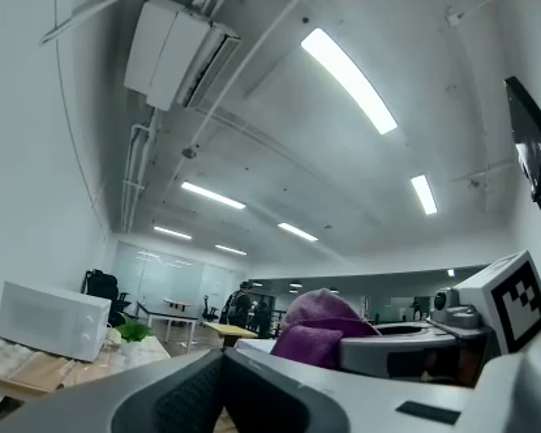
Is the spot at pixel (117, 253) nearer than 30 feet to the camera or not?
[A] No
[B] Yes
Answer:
B
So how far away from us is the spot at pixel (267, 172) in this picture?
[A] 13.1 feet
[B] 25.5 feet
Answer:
A
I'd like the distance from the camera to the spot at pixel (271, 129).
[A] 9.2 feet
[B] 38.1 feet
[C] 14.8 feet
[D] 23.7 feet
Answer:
A
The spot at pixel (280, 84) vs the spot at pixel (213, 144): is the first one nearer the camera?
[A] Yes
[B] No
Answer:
A
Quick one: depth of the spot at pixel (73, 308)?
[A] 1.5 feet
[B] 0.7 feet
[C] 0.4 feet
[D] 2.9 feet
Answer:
A
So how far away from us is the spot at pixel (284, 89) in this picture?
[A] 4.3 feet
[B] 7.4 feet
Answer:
B
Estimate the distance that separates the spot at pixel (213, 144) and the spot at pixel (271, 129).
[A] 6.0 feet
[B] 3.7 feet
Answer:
B
